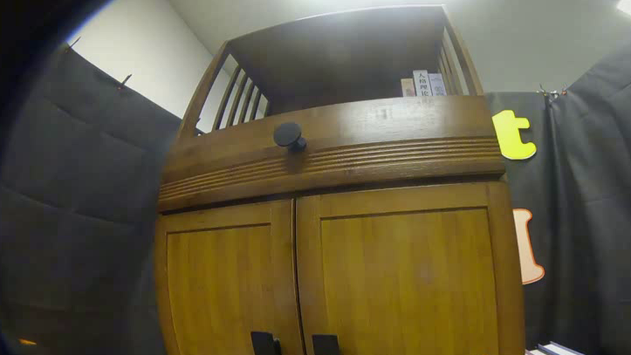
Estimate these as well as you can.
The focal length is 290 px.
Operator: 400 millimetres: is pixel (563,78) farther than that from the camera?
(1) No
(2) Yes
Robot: 2
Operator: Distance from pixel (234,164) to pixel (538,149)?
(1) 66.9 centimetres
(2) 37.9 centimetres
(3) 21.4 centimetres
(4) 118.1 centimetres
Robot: 4
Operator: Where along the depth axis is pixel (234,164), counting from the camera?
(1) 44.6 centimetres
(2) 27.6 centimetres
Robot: 1
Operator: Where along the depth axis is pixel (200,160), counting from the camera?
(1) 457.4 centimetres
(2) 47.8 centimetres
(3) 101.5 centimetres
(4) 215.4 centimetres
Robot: 2
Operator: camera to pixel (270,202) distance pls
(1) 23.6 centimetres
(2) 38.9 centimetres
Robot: 2
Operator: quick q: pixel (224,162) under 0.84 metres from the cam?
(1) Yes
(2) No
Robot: 1
